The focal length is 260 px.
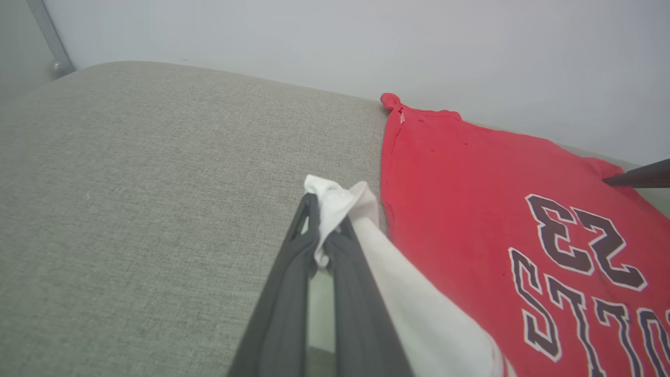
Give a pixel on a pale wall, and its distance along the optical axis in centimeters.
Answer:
(366, 42), 47.9 centimeters

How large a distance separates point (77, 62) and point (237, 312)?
0.77 metres

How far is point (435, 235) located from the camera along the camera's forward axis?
196mm

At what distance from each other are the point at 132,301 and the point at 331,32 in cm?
49.2

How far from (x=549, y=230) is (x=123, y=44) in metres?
0.78

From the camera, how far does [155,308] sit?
0.13 meters

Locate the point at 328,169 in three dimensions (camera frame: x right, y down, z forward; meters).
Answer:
(-0.004, -0.009, 0.230)

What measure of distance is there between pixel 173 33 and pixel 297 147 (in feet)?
1.51

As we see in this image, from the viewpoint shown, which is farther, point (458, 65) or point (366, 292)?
point (458, 65)

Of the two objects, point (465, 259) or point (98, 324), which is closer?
point (98, 324)

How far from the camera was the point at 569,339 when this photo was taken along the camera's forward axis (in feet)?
0.50

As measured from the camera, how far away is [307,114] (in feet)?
1.00

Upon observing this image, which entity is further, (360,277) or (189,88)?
(189,88)

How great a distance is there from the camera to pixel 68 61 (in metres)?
0.55

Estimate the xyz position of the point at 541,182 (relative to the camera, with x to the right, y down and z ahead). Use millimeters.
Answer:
(226, 4, 273)

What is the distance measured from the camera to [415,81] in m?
0.52

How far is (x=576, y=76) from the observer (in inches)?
19.08

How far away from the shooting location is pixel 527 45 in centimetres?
45.8
